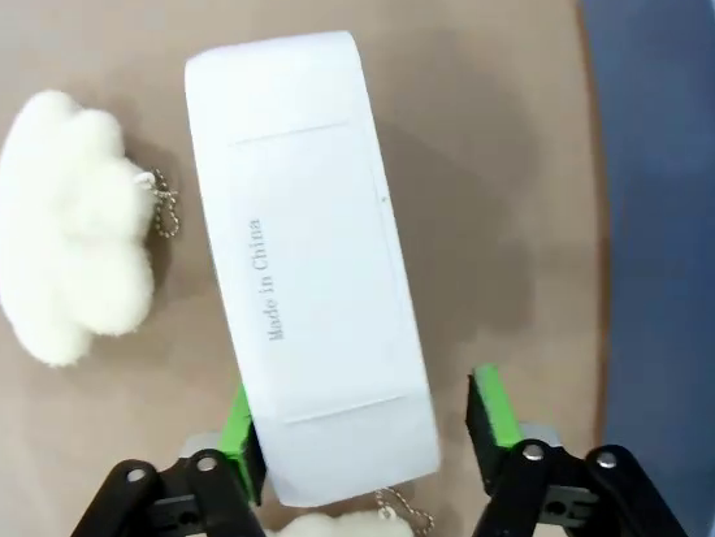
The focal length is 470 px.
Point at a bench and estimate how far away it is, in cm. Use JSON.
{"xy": [503, 143], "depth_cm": 19.2}
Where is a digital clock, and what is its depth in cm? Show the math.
Position in the image: (310, 247)
Edges: (220, 286), (401, 249)
Size in the image = √((401 − 220)² + (286 − 249)²) = 185 px
Physical size ≈ 4.8 cm
Distance = focal length × physical size / size in the image = 470 × 4.8 / 185 = 12.2 cm
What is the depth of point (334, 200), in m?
0.120
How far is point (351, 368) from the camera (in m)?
0.121
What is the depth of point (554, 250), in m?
0.195
